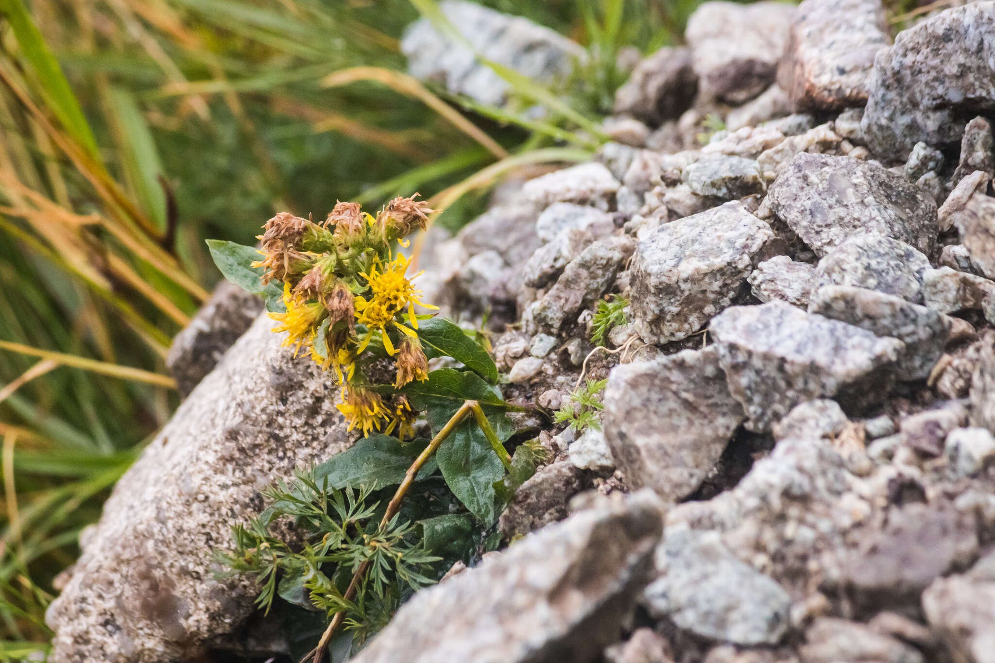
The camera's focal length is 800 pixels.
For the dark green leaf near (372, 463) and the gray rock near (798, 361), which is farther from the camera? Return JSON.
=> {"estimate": "dark green leaf"}
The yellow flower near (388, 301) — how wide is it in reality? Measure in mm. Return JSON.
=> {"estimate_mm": 19}
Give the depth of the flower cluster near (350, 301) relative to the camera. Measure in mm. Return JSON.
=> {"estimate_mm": 143}
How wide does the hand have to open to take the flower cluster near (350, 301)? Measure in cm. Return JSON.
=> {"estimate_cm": 2.8}
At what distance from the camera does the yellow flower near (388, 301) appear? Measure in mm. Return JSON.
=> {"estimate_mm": 150}
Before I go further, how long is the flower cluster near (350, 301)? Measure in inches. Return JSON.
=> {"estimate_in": 1.7}
